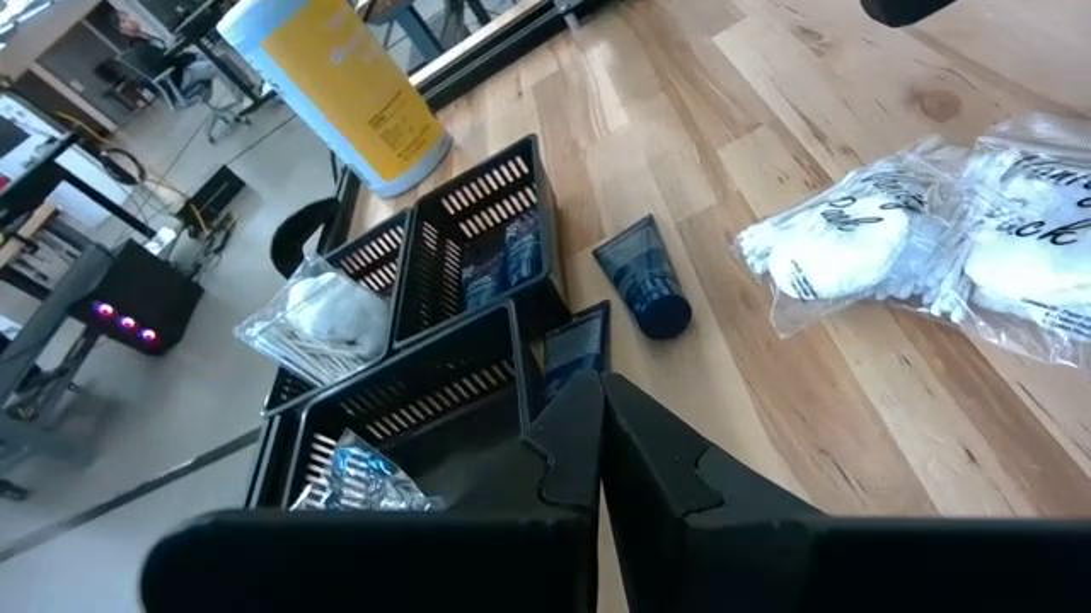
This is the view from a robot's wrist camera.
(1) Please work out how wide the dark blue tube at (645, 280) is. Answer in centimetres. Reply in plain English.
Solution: In reality, the dark blue tube at (645, 280) is 3.1 centimetres wide.
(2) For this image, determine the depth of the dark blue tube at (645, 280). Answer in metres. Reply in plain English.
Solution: The dark blue tube at (645, 280) lies at roughly 0.298 metres from the camera.
